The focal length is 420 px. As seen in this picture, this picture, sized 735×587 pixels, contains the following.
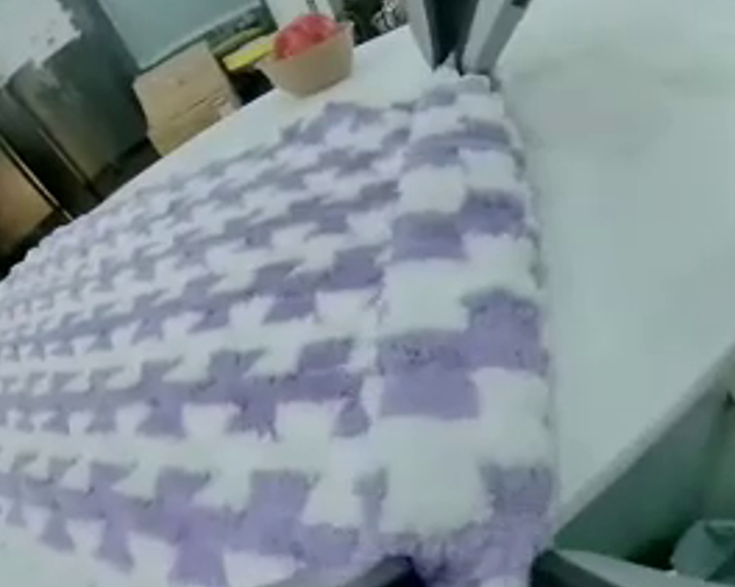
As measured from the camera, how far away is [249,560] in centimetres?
12.3

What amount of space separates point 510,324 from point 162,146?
3.739 meters

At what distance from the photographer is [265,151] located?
32.3 centimetres

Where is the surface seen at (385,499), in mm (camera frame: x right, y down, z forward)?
(3, 57, 109)

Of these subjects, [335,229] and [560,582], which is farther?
[335,229]

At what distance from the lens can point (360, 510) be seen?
11.8 cm

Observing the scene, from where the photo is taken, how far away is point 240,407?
0.521 ft

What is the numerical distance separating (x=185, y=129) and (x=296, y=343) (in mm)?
3654

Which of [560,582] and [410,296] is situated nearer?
[560,582]

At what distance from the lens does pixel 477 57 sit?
24.9cm

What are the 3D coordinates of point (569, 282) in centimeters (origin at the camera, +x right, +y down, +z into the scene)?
(7.2, -0.5, 14.2)

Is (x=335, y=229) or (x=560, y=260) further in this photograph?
(x=335, y=229)

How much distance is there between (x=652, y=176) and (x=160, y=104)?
3.885 m

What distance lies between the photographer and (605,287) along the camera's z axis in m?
0.136

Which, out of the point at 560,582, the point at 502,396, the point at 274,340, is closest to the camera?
the point at 560,582

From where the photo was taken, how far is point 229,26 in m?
3.810

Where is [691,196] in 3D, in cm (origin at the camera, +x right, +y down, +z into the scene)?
(13.3, -4.6, 14.5)

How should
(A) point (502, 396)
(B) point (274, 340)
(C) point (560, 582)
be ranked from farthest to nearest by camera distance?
(B) point (274, 340), (A) point (502, 396), (C) point (560, 582)

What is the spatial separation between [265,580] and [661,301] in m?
0.163

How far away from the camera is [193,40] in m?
3.802

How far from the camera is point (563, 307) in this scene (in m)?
0.137

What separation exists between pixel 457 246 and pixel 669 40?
0.978ft

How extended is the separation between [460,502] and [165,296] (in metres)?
0.203
